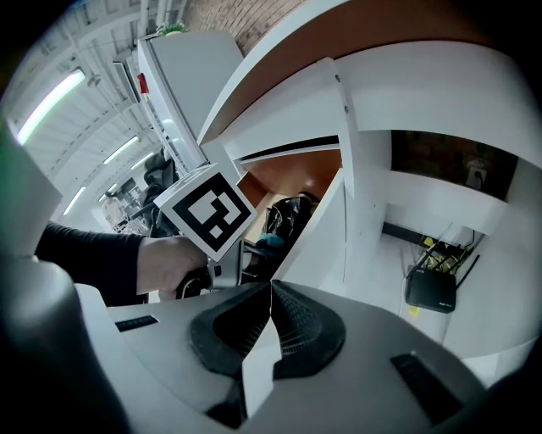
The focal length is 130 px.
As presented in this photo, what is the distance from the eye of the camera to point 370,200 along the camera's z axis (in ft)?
0.66

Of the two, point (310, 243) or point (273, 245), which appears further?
point (273, 245)

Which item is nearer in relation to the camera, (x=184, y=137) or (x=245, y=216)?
(x=245, y=216)

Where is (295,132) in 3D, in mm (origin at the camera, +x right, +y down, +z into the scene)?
(30, -106, 142)

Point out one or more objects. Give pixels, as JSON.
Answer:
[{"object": "black router", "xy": [432, 292]}]

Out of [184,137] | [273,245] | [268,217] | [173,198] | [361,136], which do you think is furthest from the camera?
[184,137]

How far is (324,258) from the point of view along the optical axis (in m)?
0.17

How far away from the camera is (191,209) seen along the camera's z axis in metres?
0.09

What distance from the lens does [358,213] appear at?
0.17 m

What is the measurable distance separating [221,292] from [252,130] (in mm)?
228

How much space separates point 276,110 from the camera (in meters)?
0.14

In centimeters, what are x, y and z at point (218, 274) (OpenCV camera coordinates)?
(-5.1, 5.5, 11.3)

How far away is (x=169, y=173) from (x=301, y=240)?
1.38m

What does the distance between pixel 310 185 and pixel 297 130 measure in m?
0.11

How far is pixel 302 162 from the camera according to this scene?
187 millimetres

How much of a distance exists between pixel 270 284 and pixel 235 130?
272 mm

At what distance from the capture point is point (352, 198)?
148 mm

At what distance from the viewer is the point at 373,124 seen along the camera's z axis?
83 millimetres
